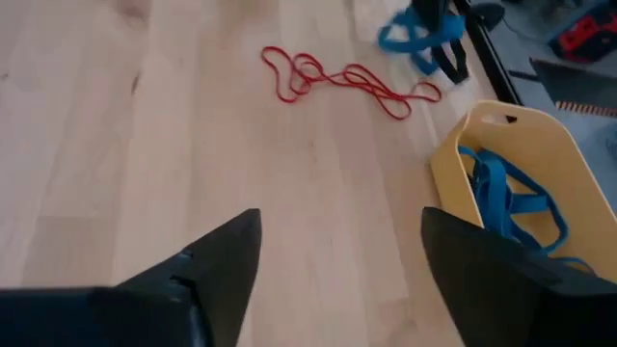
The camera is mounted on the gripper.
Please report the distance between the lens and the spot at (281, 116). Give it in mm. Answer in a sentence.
Along the camera's viewing axis, the spot at (281, 116) is 316 mm out.
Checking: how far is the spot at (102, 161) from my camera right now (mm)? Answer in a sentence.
From the lens, the spot at (102, 161) is about 238 mm away.
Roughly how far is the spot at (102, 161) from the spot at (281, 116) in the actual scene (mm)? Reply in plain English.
Straight-line distance, the spot at (102, 161) to the spot at (281, 116): 160 mm.
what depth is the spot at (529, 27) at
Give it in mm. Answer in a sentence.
The z-distance from the camera to the spot at (529, 27) is 2755 mm.
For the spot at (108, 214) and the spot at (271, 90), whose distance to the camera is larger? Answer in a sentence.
As for the spot at (108, 214) and the spot at (271, 90), the farther away is the spot at (271, 90).
